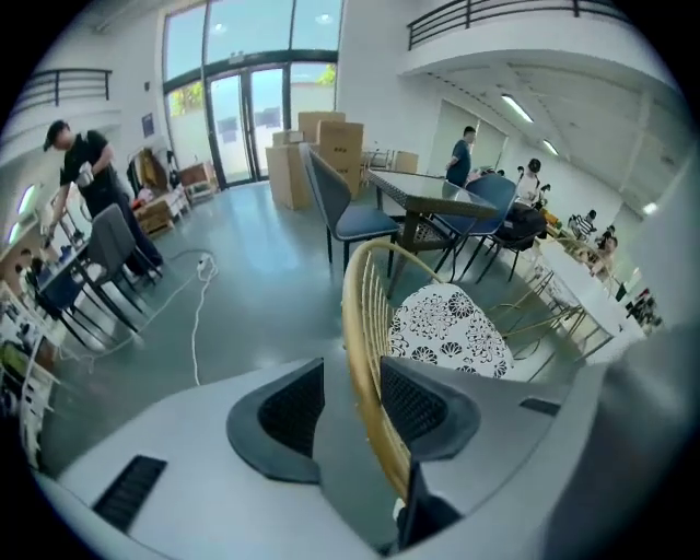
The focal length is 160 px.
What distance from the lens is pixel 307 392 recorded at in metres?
0.074

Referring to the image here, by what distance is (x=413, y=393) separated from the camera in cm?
6.2

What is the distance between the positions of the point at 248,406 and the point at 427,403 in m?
0.069

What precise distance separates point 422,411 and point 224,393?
3.25 inches

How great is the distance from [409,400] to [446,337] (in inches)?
14.61

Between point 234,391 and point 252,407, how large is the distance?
0.043 feet

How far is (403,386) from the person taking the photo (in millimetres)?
70

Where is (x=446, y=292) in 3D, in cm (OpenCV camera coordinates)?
(25.4, 3.4, 40.6)

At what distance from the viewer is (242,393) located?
51 mm

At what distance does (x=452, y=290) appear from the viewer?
408mm

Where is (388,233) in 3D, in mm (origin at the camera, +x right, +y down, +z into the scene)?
(197, -247, 849)

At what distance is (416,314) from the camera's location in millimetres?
382

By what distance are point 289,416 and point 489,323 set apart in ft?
1.703

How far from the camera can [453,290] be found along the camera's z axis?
0.409 meters

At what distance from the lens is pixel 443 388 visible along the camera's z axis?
0.168 ft

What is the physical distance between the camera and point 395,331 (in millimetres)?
359

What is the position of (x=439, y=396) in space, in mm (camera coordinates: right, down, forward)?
(32, 43, 49)
